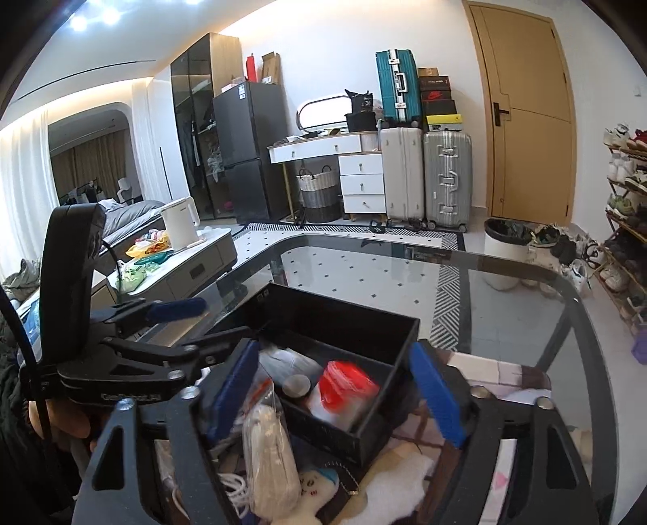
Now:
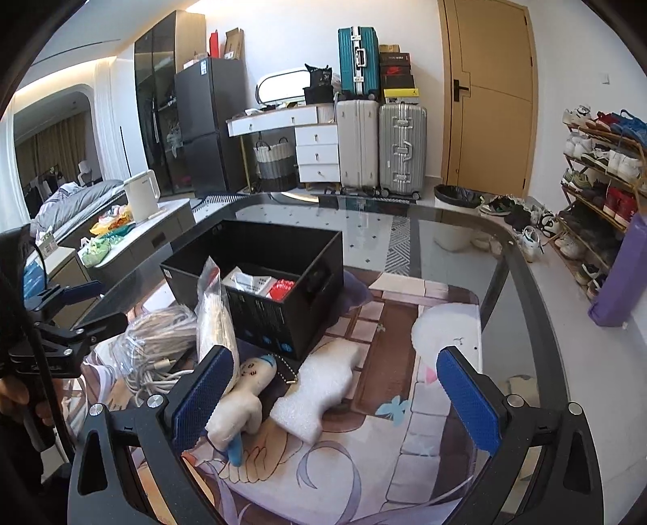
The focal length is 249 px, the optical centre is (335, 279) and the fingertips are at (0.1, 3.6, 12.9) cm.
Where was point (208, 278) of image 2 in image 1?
[260, 388]
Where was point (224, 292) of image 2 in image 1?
[280, 408]
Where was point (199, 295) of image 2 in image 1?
[249, 407]
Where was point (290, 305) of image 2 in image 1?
[365, 434]
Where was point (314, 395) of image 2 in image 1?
[383, 519]
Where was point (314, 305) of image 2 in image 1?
[386, 415]
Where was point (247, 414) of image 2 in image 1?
out of view
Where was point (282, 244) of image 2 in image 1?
[343, 320]
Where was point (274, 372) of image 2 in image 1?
[336, 488]
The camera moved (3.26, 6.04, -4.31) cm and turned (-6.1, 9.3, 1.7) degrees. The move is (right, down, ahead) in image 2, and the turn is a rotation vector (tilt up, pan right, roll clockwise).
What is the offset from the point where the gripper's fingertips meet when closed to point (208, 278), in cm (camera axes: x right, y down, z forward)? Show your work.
In image 1: (260, 388)
Lens distortion: too large to triangulate
Depth by eye: about 19.5 cm
Right of the camera: about -11.0 cm
Down from the camera: about -0.1 cm
From the fingertips = (right, down, depth) - fingertips = (-11.0, -0.1, 19.5) - (0.1, 3.6, 12.9) = (-11.1, -3.7, 6.6) cm
Would closing now pinch that exact spot? no
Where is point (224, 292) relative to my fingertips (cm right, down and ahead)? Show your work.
In image 1: (280, 408)
Lens distortion: too large to triangulate
Depth by eye: about 18.6 cm
Right of the camera: about -8.9 cm
Down from the camera: about 1.0 cm
From the fingertips = (right, down, depth) - fingertips = (-8.9, 1.0, 18.6) - (0.1, 3.6, 12.9) = (-9.0, -2.6, 5.7) cm
Would closing now pinch that exact spot? no
